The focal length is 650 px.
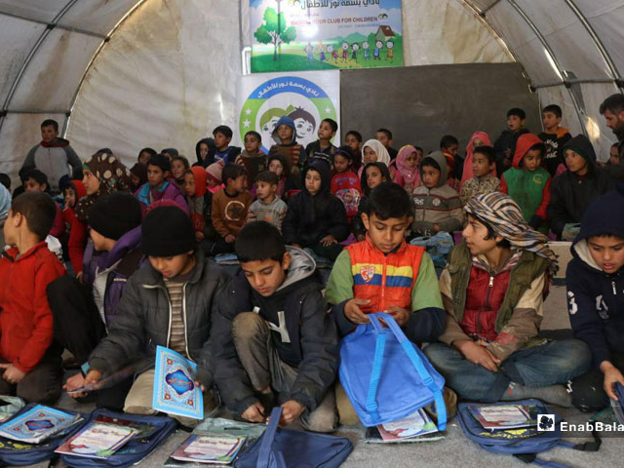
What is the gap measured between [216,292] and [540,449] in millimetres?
1589

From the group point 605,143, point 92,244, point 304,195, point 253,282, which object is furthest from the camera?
point 605,143

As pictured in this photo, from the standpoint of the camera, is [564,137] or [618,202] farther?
[564,137]

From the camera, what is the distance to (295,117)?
10.3 metres

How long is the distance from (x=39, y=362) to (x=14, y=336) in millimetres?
188

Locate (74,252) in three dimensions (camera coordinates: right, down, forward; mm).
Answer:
(-1905, 145, 5161)

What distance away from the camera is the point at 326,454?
8.45 feet

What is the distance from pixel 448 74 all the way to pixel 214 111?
3.77 meters

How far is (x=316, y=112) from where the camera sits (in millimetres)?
10212

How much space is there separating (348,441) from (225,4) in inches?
353

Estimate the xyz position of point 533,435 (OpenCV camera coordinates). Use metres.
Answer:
(0.89, 0.81, 2.60)

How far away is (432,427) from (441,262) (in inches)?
88.4

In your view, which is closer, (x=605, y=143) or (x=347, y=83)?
(x=605, y=143)

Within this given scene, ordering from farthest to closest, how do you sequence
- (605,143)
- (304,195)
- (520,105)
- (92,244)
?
1. (520,105)
2. (605,143)
3. (304,195)
4. (92,244)

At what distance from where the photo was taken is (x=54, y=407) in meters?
3.15

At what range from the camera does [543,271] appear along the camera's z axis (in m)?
3.15

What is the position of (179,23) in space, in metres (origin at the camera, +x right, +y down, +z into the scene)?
(-2.12, -3.37, 10.32)

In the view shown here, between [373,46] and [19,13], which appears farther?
[373,46]

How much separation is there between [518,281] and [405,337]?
751 mm

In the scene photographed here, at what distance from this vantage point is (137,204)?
3528 mm

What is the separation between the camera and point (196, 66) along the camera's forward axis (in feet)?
34.2

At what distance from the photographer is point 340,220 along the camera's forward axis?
5.87 meters

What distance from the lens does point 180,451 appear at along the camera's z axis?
2588 millimetres
